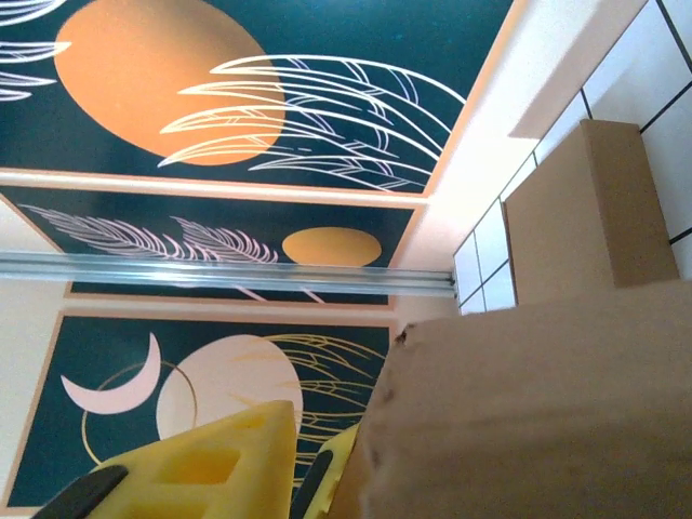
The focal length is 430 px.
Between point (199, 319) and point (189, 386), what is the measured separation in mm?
123

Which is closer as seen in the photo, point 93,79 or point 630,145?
point 630,145

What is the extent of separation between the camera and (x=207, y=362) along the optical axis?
77.7cm

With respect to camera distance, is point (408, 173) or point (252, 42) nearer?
point (252, 42)

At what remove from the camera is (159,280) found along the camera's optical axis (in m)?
0.816

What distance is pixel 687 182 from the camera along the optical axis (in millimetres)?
312

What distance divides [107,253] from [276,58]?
0.567 m

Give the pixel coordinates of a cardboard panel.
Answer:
[542, 411]

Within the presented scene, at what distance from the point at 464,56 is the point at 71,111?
1.394 ft

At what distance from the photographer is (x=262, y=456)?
0.218 ft

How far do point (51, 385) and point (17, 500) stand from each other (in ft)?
0.573

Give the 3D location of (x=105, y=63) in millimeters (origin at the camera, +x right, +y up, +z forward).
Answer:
(-235, 196, 414)

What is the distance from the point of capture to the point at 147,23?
0.376 m

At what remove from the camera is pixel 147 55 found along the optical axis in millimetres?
406

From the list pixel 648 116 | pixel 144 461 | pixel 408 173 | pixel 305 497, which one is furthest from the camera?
pixel 408 173

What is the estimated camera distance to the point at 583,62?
0.411 meters

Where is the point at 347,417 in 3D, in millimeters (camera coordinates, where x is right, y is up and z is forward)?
(3, -274, 761)

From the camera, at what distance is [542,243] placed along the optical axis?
0.409 metres
